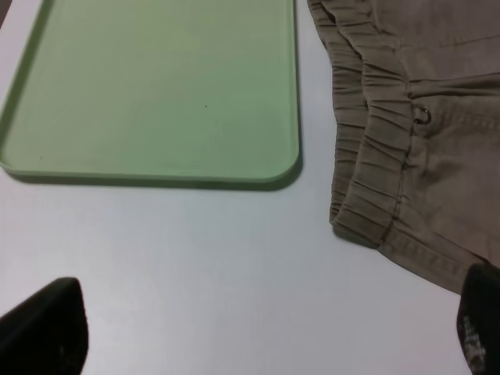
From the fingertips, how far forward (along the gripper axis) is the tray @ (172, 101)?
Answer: 33.4 cm.
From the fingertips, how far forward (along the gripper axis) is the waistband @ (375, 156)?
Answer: 27.1 cm.
